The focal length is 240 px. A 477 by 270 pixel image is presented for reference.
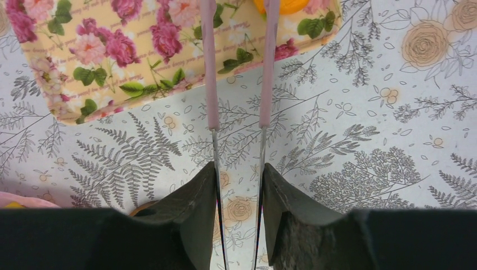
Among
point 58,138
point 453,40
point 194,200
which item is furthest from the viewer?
point 58,138

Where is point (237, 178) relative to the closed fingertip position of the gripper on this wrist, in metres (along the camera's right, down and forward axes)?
(-0.003, 0.025, 0.110)

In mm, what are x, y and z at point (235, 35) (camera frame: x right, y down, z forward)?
(-5, -95, 227)

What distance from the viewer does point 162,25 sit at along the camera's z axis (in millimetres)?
230

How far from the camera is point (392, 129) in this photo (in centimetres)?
23.5

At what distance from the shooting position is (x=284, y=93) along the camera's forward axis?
237 mm

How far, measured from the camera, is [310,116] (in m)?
0.24

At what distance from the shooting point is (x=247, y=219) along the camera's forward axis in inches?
10.59

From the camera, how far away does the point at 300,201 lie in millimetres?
86

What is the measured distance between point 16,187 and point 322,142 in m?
0.36

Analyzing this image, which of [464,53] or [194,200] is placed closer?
[194,200]

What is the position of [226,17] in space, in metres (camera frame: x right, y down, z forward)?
(-0.014, -0.111, 0.223)

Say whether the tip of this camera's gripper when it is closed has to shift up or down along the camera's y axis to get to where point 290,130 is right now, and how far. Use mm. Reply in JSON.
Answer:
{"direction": "up", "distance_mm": 26}

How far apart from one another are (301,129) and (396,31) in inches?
4.80

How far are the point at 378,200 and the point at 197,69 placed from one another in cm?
22.7

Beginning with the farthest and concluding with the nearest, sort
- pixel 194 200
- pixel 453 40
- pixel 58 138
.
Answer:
pixel 58 138 > pixel 453 40 > pixel 194 200

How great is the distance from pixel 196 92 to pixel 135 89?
0.06 metres

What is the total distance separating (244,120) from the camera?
0.808 feet

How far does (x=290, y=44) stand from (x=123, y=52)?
0.16 metres

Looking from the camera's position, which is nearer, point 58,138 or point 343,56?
point 343,56

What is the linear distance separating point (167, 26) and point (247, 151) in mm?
144

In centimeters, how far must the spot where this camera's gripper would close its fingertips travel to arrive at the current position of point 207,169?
2.8

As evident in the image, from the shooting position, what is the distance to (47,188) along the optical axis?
284mm

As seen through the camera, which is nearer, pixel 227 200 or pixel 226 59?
pixel 226 59

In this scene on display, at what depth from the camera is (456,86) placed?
221 mm

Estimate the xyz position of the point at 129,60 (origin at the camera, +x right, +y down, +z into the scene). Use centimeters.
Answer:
(-11.0, -7.7, 24.0)

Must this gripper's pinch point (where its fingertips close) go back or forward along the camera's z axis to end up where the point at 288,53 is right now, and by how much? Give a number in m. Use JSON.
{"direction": "forward", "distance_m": 0.065}
